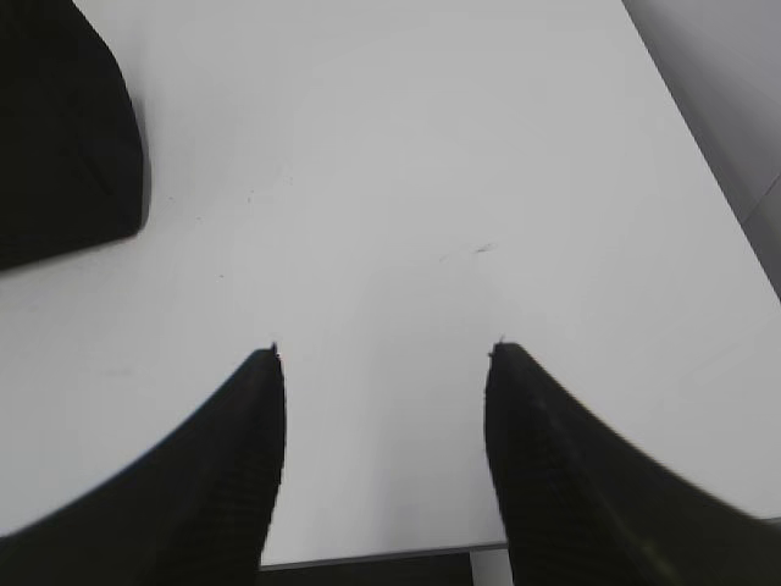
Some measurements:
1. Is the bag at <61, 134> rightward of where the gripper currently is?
No
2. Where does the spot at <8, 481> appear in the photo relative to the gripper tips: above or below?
Below
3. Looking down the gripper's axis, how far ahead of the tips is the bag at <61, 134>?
23.5 centimetres
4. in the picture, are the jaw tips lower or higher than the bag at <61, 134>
Lower
